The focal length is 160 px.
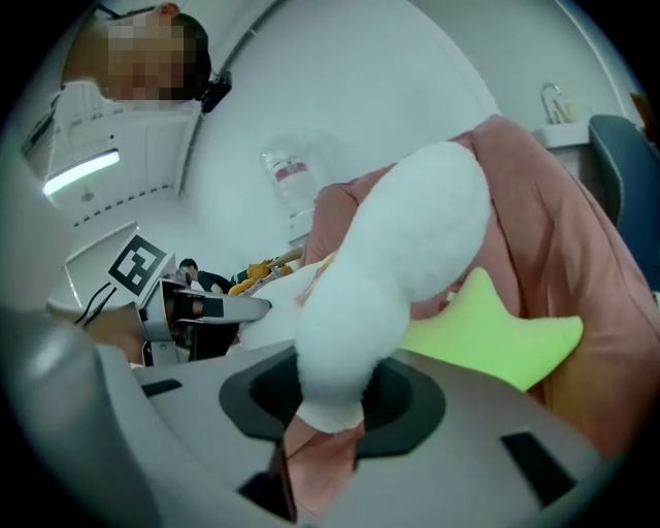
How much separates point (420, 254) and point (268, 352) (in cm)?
10.0

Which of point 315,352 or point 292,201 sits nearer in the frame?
point 315,352

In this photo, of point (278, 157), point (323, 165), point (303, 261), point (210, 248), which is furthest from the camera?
point (210, 248)

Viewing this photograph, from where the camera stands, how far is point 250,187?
124.0 centimetres

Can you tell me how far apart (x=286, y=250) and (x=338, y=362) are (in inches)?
55.17

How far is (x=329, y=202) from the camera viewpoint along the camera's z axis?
1.551ft

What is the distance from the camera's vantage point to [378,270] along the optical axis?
81 millimetres

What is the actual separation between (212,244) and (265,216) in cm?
177.1

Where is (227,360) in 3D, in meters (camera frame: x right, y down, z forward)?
(-0.054, 0.049, 0.063)

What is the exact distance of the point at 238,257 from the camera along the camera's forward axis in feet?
6.448

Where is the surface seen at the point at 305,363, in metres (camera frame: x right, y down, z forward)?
(-0.017, 0.058, 0.082)

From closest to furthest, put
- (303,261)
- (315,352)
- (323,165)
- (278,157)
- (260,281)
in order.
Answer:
(315,352), (303,261), (278,157), (323,165), (260,281)

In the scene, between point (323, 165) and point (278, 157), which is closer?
point (278, 157)

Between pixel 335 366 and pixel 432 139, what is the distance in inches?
36.78

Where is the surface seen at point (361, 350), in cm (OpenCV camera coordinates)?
(1.4, 4.5, 7.6)

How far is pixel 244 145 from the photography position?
104.7 centimetres

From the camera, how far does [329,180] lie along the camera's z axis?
2.947 feet

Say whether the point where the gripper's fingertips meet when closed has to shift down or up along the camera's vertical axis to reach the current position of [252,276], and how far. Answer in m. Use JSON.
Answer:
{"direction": "down", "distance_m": 0.078}

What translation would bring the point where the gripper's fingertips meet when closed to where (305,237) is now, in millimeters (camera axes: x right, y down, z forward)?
(-149, -202, 733)

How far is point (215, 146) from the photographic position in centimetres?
122.3

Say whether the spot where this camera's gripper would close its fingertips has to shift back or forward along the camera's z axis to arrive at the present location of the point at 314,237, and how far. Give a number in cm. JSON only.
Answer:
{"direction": "forward", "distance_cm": 33.1}

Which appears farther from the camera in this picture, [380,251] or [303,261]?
[303,261]

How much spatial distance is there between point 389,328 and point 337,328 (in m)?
0.028

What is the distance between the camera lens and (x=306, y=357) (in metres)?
0.082

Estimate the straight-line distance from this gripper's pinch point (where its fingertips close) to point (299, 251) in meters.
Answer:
0.716

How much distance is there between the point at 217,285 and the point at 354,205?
5.656 feet

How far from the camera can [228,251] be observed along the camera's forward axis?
6.757 feet
